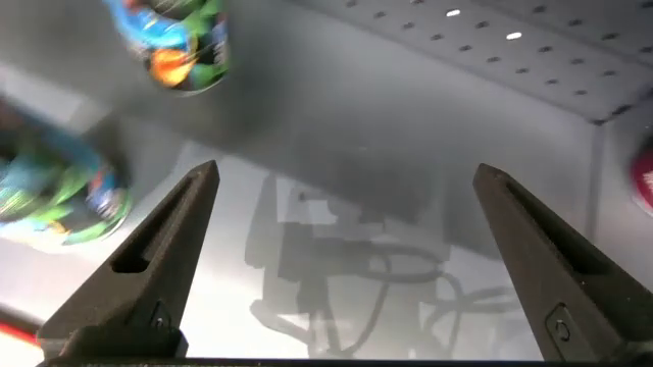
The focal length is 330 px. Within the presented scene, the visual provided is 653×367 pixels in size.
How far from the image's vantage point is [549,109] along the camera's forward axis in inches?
11.94

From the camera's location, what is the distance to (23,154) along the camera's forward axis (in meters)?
0.14

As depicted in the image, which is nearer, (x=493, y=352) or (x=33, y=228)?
(x=33, y=228)

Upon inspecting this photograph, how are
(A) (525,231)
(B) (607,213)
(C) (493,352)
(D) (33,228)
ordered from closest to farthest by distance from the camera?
(A) (525,231) < (D) (33,228) < (C) (493,352) < (B) (607,213)

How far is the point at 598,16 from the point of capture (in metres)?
0.23

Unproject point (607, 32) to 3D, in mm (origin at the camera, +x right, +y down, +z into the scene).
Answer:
(198, -105, 232)

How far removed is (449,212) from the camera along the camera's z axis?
27.2 centimetres

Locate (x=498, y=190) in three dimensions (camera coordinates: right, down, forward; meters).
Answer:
(0.057, 0.002, 0.109)

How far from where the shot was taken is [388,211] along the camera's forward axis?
0.27 meters

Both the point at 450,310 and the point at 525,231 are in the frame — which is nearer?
the point at 525,231

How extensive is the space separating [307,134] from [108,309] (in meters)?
0.23

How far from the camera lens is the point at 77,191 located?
17.5cm

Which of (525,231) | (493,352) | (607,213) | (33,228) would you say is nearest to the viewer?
(525,231)

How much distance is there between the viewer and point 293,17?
0.985 feet

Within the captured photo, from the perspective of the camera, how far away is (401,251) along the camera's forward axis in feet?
0.84

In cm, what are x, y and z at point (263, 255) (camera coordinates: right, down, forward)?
(-4.3, 5.2, 24.0)

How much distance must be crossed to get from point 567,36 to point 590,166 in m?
0.13

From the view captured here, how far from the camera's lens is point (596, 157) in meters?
0.31

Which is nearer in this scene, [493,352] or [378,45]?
[493,352]

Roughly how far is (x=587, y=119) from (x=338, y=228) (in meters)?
0.25

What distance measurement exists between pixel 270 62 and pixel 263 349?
229 mm

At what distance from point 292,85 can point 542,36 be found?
198 millimetres

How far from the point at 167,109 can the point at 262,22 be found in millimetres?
116
